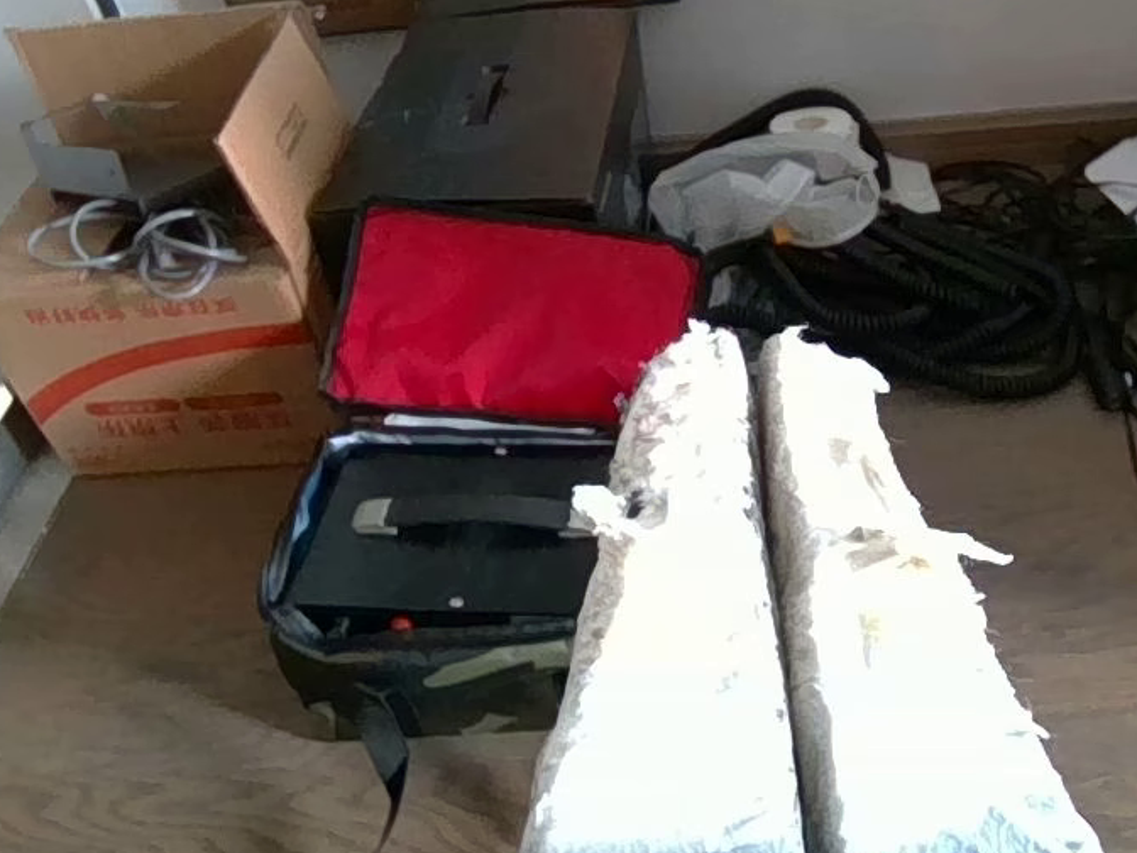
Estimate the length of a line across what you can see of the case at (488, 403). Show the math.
True span ~ 41.8 cm
Edges: (402, 731), (537, 221)
Span in the image = sqrt((537 - 402)**2 + (731 - 221)**2) = 528 px
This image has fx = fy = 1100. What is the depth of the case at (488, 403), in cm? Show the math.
Distance = focal length * true span / span in the image = 1100 * 41.8 / 528 = 87.1 cm
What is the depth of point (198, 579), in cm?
99.6
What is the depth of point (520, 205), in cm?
92.6
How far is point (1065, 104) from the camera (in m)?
1.287
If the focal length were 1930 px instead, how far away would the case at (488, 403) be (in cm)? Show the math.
Distance = focal length * true span / span in the image = 1930 * 41.8 / 528 = 152.8 cm
